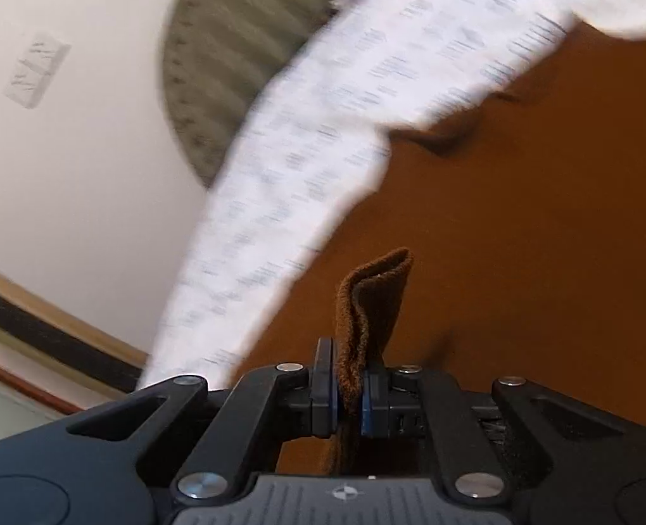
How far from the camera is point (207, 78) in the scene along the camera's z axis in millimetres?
984

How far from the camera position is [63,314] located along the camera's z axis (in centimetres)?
91.3

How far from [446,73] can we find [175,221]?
0.905 meters

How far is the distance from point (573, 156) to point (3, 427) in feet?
4.085

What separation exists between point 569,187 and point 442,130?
0.104 m

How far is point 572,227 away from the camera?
0.549 ft

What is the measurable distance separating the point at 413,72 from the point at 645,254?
0.273 meters

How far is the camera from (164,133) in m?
1.032

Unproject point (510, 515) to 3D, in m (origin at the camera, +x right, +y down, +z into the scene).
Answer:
(0.024, 0.034, 0.052)

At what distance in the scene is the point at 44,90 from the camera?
0.914 m

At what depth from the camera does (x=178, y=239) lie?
44.01 inches

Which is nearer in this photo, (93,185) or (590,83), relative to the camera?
(590,83)

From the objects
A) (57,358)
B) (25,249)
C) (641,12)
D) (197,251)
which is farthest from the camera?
(25,249)

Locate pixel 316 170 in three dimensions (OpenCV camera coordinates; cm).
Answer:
(-0.6, -8.0, 40.7)

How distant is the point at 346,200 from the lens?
33.7 centimetres

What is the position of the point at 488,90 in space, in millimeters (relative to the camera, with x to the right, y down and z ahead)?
(96, -99, 250)

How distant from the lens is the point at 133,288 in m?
1.114

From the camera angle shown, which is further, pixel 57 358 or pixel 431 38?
pixel 57 358

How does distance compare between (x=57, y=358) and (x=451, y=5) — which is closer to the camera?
(x=451, y=5)

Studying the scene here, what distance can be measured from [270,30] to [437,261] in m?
0.946

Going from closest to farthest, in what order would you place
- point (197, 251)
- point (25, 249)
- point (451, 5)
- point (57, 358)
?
1. point (451, 5)
2. point (197, 251)
3. point (57, 358)
4. point (25, 249)

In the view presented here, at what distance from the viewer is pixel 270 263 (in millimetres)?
391

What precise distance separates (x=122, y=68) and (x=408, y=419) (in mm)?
1102
